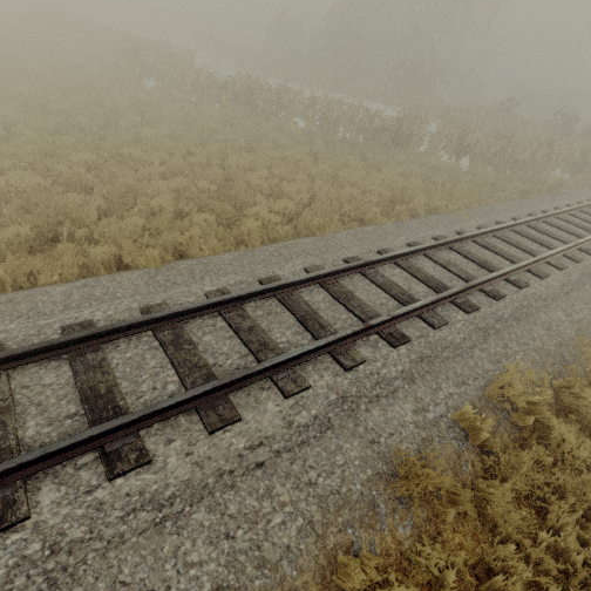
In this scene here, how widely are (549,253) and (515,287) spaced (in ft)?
7.30

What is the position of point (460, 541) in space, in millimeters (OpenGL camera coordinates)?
(1936, -2884, -4275)

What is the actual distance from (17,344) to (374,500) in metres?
4.83

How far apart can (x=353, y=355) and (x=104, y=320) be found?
365 cm

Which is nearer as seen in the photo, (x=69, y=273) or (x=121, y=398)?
(x=121, y=398)

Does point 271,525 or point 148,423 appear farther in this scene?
point 148,423

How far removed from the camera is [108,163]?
1127 centimetres

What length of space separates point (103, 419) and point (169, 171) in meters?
9.24

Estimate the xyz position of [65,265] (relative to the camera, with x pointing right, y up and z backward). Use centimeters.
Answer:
(-396, 51, -664)

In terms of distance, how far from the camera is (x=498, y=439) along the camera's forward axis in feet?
15.7

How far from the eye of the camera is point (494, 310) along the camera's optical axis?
7.25m

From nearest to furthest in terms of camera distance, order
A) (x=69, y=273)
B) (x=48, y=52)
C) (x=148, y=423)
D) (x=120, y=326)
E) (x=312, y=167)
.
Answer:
1. (x=148, y=423)
2. (x=120, y=326)
3. (x=69, y=273)
4. (x=312, y=167)
5. (x=48, y=52)

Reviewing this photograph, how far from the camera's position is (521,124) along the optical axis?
26.0 m

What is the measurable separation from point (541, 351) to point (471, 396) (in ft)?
7.29

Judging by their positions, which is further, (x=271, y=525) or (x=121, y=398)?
(x=121, y=398)

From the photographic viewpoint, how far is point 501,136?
18923 millimetres

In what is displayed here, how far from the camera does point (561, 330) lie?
7.27 meters

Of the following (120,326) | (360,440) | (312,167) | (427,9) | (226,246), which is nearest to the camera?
(360,440)

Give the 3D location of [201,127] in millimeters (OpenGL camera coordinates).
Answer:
(-4161, 7454, -16979)

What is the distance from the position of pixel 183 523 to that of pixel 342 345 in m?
3.09

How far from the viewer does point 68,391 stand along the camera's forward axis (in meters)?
4.48

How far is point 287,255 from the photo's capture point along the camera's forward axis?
8.16m

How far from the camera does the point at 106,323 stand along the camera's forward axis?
216 inches
